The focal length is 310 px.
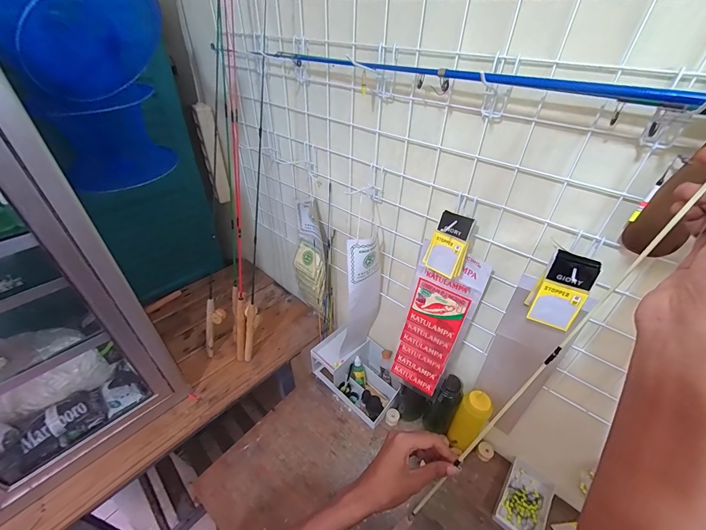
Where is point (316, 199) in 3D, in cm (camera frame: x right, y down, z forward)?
(-8.4, -15.2, 72.0)

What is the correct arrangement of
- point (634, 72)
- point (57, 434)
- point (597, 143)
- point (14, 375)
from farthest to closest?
1. point (57, 434)
2. point (14, 375)
3. point (597, 143)
4. point (634, 72)

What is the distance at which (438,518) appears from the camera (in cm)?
62.8

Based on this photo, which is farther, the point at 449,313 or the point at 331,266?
the point at 331,266

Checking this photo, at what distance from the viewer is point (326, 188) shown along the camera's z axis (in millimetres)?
682

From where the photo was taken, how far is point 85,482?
0.59 meters

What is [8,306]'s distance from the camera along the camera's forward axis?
60.6 centimetres

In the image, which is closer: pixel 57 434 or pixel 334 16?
pixel 334 16

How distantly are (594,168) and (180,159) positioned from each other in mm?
889

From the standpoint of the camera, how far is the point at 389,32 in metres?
0.45

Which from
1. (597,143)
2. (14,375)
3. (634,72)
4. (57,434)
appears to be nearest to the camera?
(634,72)

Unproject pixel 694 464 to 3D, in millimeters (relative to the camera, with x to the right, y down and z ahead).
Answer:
(192, 112, 175)

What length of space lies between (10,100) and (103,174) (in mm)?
308

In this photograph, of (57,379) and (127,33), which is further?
(57,379)

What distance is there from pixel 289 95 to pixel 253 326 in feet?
1.75

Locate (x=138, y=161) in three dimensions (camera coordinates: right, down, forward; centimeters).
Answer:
(-50.6, -24.4, 73.2)

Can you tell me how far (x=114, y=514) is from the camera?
1.18m

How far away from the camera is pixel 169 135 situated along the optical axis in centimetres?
76.8

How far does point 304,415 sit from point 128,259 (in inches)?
25.89

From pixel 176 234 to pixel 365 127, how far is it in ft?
2.33

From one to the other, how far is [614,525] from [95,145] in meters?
0.87

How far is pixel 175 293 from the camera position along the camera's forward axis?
0.97 meters

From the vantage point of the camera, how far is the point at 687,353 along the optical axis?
6.90 inches
